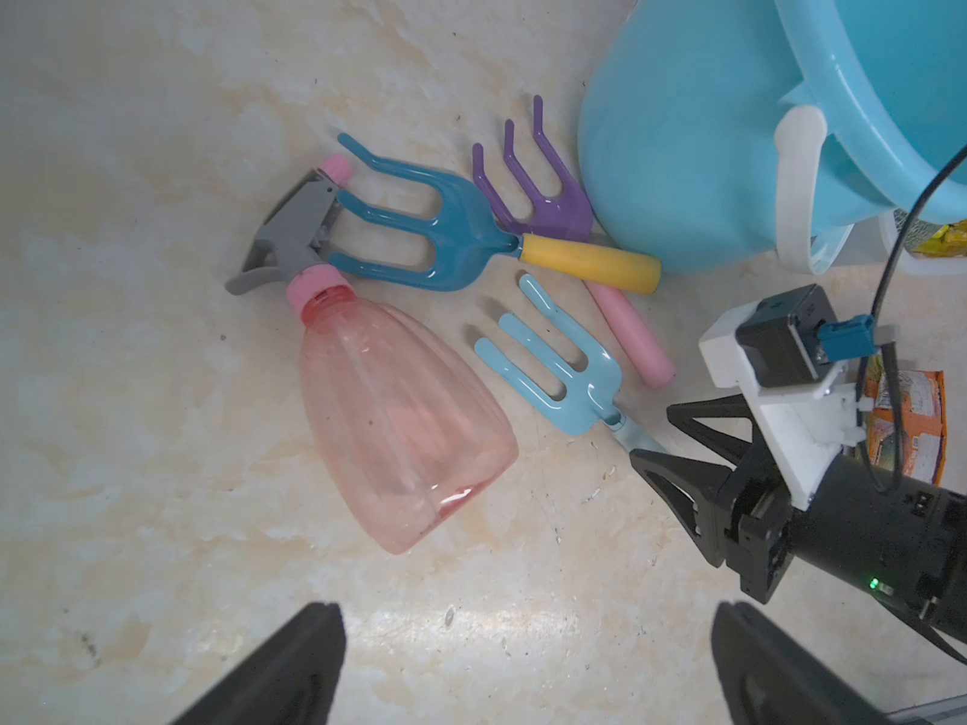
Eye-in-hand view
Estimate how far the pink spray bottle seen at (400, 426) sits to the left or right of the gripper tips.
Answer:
4.9cm left.
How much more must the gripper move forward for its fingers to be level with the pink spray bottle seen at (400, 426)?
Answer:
8.5cm.
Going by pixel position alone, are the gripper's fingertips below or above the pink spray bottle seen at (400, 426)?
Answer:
Below.
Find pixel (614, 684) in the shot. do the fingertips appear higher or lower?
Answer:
Higher.
